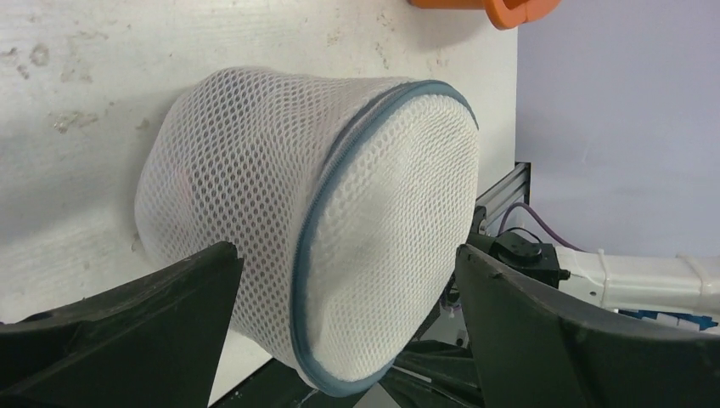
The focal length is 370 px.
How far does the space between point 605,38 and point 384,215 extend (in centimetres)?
61.5

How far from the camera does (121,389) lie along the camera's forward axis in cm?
7.6

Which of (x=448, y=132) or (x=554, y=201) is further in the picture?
(x=554, y=201)

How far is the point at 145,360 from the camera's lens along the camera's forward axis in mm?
85

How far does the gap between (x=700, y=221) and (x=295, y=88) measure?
2.334ft

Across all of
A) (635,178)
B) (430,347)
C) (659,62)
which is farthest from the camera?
(635,178)

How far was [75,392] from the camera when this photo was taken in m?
0.07

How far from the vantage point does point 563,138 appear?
26.42 inches

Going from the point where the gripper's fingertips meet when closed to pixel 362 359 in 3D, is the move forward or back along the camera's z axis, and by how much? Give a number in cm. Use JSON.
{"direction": "forward", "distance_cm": 3.7}

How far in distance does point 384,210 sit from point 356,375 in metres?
0.09

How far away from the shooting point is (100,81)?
20.1 cm

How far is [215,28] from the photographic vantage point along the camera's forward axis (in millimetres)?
242

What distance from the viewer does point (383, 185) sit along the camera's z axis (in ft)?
0.52

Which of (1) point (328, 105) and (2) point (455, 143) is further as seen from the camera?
(2) point (455, 143)

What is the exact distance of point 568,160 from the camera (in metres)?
0.68

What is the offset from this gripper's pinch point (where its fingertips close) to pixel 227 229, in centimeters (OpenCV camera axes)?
(-5.3, -0.7, 1.3)

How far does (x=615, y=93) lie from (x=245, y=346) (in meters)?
0.66

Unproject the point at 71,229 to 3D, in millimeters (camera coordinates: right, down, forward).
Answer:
(-160, 11, 202)

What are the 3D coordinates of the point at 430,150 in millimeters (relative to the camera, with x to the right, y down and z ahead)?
(36, -29, 180)

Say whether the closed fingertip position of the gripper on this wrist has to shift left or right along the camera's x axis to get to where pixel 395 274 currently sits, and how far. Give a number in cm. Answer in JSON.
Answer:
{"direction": "right", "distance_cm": 2.4}

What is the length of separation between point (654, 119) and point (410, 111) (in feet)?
2.01

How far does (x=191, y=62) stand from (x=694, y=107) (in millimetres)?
674

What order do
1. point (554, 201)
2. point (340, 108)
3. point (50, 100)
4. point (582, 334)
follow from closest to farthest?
point (582, 334) → point (340, 108) → point (50, 100) → point (554, 201)

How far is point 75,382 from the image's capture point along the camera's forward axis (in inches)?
2.53

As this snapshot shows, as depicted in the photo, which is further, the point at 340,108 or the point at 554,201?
the point at 554,201

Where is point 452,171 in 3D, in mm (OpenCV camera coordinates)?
(52, -20, 201)

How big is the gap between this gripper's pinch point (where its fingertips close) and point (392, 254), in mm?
39
